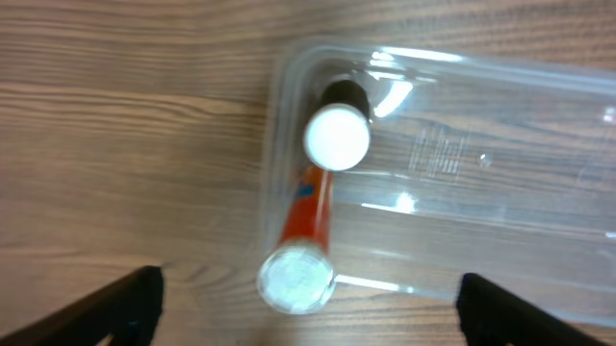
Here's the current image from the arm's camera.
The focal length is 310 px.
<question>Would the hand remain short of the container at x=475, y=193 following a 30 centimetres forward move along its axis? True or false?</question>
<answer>False.</answer>
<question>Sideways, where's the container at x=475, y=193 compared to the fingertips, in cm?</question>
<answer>14.1 centimetres to the right, more or less.</answer>
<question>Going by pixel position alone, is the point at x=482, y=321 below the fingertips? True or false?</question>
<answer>True.</answer>
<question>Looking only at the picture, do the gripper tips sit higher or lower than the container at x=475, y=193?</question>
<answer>The gripper tips are lower in the picture.</answer>
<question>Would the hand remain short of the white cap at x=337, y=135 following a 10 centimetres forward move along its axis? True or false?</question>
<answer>False.</answer>
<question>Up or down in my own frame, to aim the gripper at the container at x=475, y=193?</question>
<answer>Shift down.</answer>
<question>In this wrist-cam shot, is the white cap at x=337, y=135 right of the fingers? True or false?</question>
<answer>True.</answer>
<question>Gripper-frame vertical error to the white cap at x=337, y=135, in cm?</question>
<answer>Around 2.5 centimetres up, I think.</answer>
